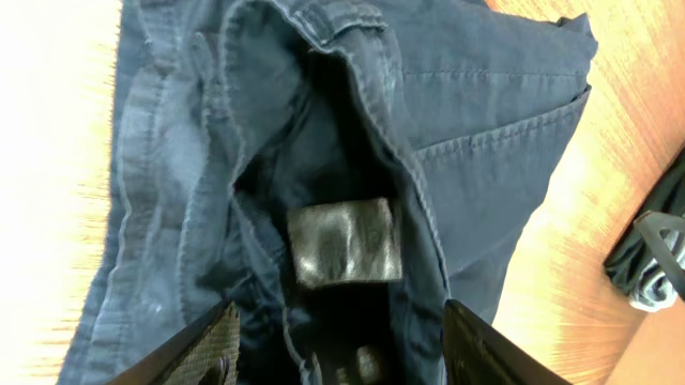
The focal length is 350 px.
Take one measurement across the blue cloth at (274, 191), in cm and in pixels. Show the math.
Physical size ≈ 22.3 cm
Opposite edges: (111, 191), (545, 191)
Size in pixels = 545 - 111 = 434 px
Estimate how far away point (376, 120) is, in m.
0.099
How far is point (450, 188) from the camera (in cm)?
17.2
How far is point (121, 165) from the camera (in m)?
0.147
